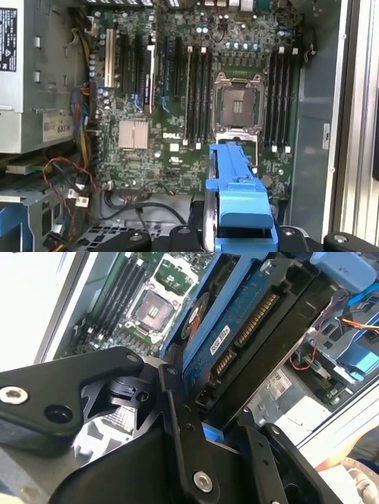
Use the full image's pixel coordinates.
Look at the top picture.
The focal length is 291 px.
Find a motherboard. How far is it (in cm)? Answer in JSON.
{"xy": [192, 107], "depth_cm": 45.0}
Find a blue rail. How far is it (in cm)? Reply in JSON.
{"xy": [240, 197], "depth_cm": 11.1}
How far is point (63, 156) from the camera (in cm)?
42.5
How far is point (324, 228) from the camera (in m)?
0.31
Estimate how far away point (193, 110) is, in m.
0.45
